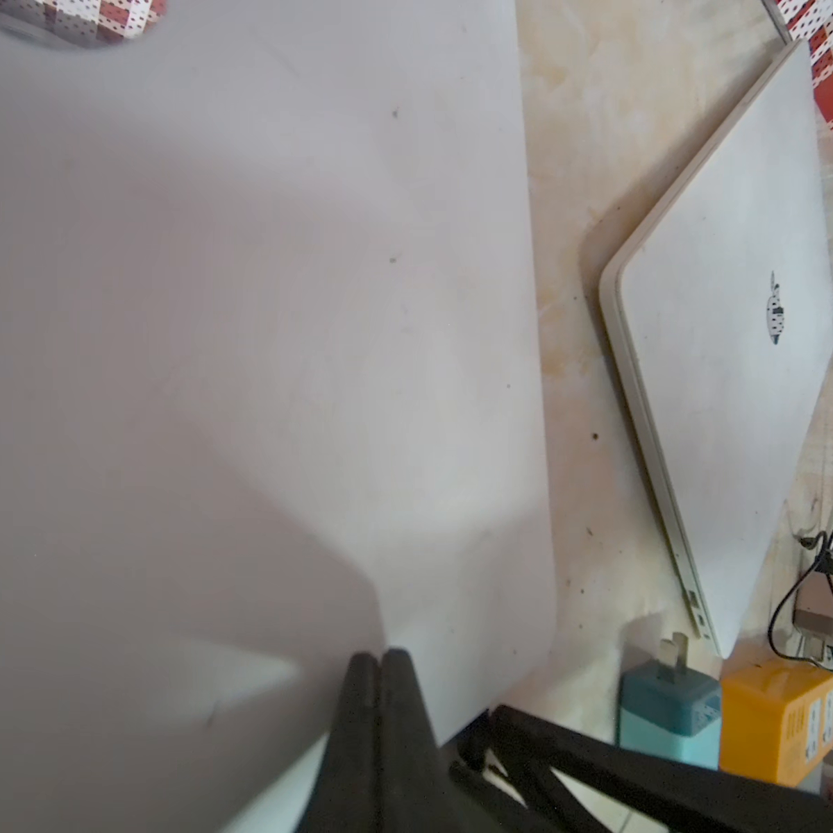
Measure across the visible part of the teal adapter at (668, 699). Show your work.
Physical size: about 4.2 cm
Opposite edges: (618, 696), (721, 703)
Size in pixels = sqrt((721 - 618)^2 + (703 - 696)^2) = 103 px
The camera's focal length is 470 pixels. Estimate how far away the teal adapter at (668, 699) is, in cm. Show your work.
Depth = focal length * physical size / size in pixels = 470 * 4.2 / 103 = 19.2 cm
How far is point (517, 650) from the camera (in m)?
0.13
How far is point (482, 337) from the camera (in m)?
0.12
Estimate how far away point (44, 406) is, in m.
0.07
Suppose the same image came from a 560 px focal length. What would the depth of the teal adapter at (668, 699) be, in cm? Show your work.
Depth = focal length * physical size / size in pixels = 560 * 4.2 / 103 = 22.8 cm
